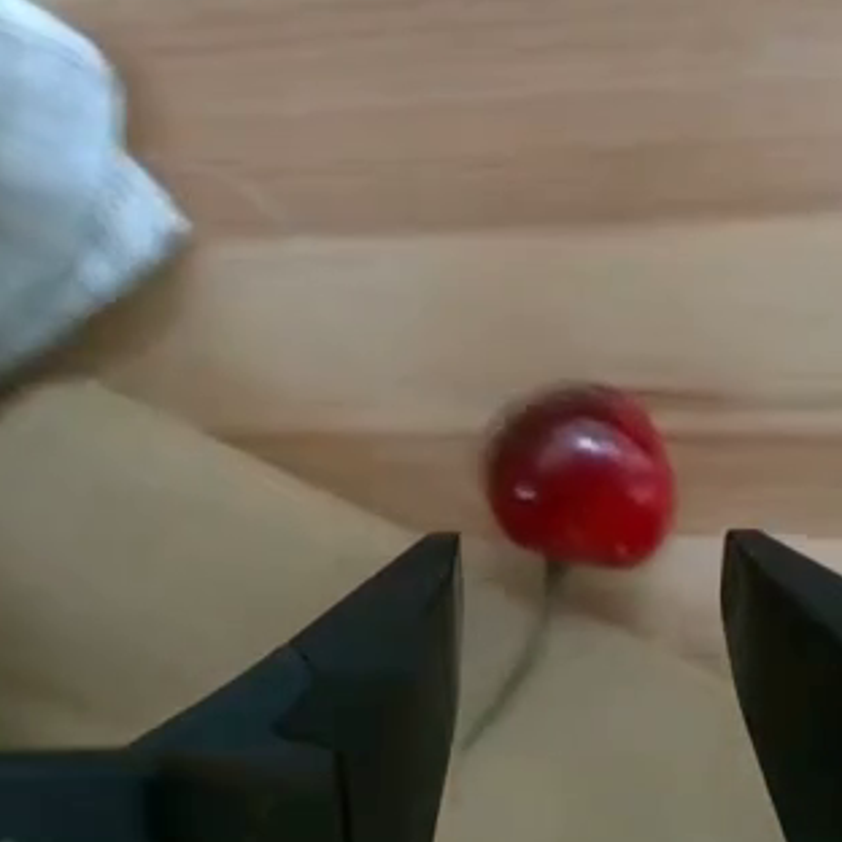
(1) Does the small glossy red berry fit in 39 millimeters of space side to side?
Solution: Yes.
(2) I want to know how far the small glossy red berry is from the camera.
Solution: Approximately 108 millimeters.
